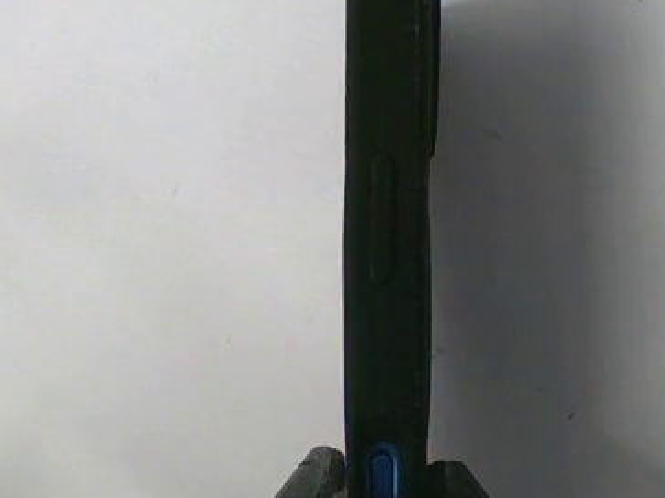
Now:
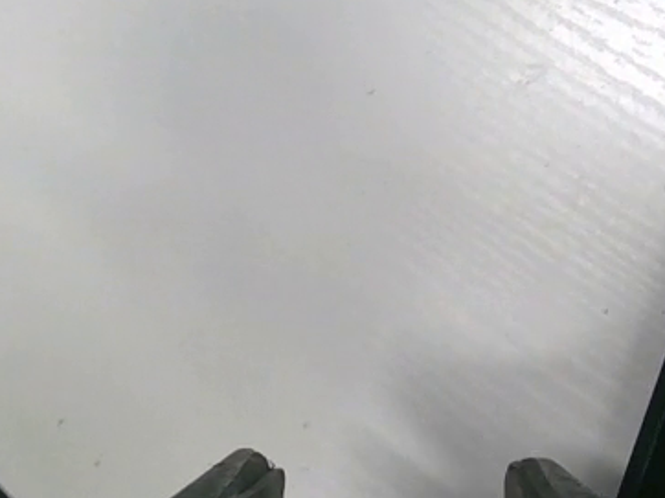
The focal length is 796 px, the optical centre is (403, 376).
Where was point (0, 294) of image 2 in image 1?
out of view
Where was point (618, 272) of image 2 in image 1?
hidden
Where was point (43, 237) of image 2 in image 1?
[80, 469]
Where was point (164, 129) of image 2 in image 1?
[126, 383]
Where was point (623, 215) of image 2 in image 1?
hidden
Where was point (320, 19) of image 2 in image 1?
[189, 293]
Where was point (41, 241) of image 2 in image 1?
[79, 472]
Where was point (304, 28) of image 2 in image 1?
[182, 301]
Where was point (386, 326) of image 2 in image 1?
out of view
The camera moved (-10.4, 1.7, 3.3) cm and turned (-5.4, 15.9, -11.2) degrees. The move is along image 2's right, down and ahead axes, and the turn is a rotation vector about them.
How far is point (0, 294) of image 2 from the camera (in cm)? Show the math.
In image 1: out of view, so can't triangulate
Depth by eye ≈ 24.4 cm
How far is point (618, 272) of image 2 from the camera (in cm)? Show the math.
In image 1: hidden, so can't triangulate
Depth by eye ≈ 16.2 cm
